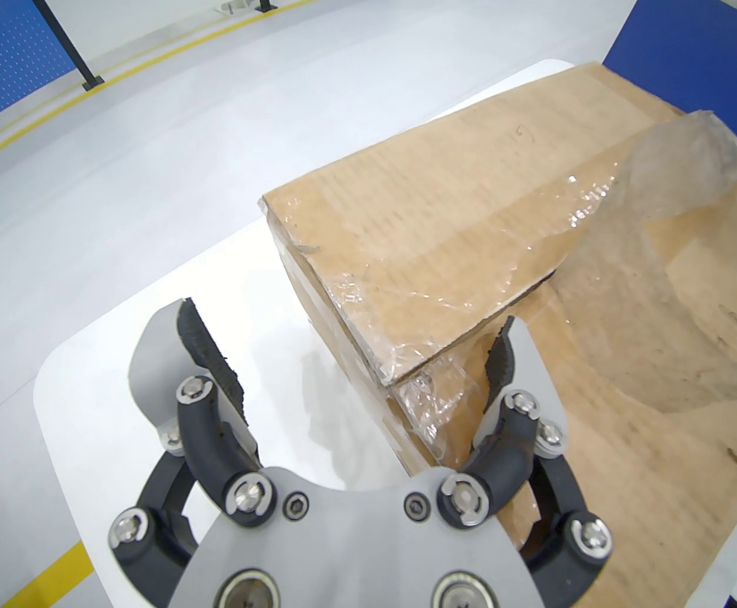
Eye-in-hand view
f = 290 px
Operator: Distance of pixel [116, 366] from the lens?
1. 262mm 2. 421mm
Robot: 1
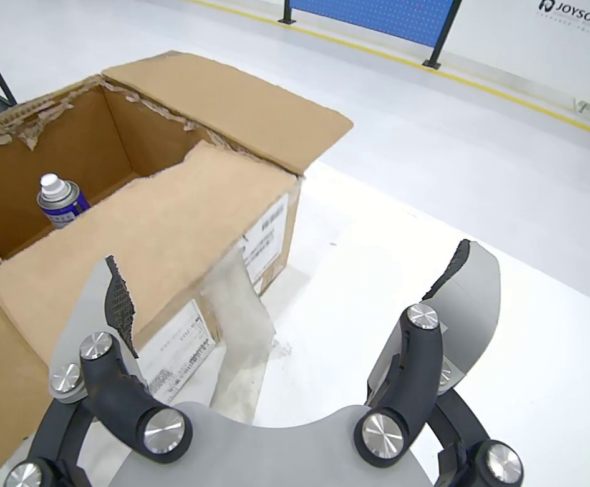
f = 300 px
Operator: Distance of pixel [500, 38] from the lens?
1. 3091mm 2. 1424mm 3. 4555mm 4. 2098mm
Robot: 4
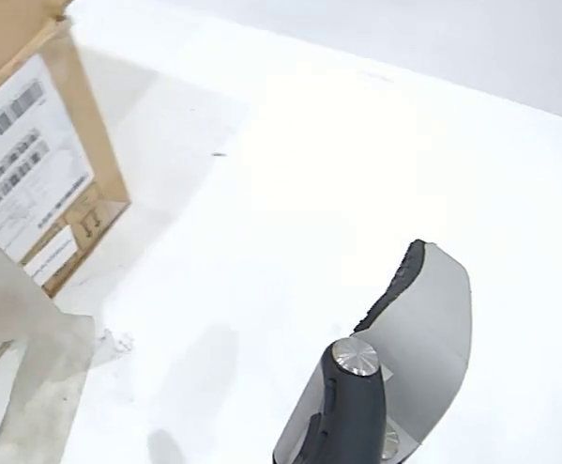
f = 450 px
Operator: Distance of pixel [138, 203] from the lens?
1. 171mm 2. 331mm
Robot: 2
